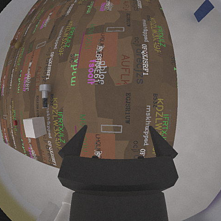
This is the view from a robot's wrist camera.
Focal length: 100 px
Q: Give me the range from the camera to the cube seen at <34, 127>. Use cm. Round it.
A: 22 centimetres
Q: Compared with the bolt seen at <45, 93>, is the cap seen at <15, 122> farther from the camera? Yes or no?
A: Yes
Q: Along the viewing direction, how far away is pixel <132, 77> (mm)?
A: 229 millimetres
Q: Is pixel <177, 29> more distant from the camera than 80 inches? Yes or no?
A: No
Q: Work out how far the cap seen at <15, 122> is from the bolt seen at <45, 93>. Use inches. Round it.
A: 10 inches
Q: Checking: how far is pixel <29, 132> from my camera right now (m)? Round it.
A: 0.22 metres
